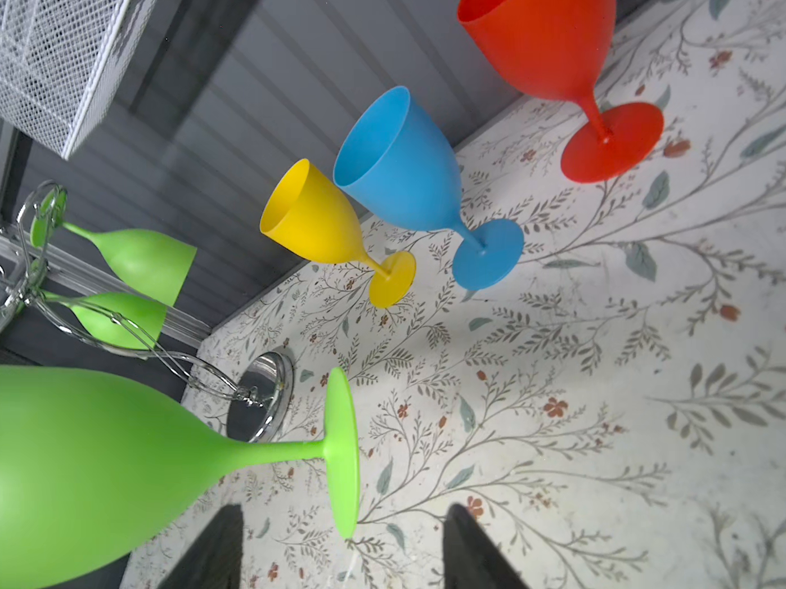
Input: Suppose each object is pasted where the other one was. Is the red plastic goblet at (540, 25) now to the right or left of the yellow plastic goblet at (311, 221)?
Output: left
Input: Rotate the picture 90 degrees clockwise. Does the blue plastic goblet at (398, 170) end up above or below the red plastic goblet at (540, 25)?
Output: above
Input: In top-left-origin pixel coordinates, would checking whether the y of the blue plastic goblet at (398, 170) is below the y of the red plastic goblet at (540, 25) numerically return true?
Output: no
